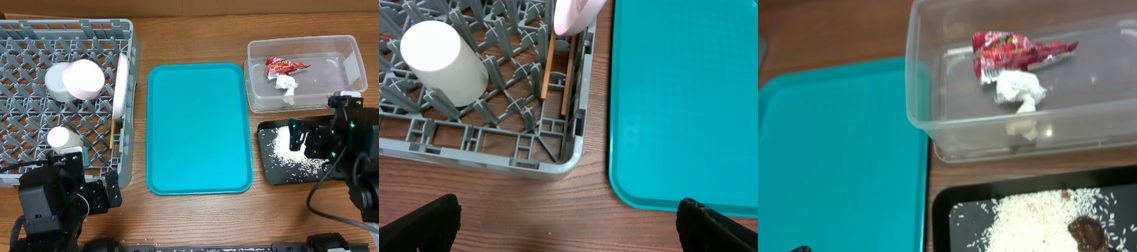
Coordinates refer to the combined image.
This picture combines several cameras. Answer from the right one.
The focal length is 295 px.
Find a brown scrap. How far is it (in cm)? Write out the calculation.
Location: (1087, 234)
Edges: (1077, 243), (1103, 229)
Apparent span = √((1103 - 1077)² + (243 - 229)²) = 30 px
True span ≈ 2.9 cm
Distance = focal length × true span / apparent span = 295 × 2.9 / 30 = 28.5 cm
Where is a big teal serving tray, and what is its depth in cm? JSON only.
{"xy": [821, 174], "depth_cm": 41.5}
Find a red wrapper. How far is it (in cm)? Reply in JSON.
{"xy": [1016, 52], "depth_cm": 38.0}
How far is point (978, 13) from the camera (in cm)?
37.9
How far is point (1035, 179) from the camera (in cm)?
32.1
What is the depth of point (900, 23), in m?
0.499
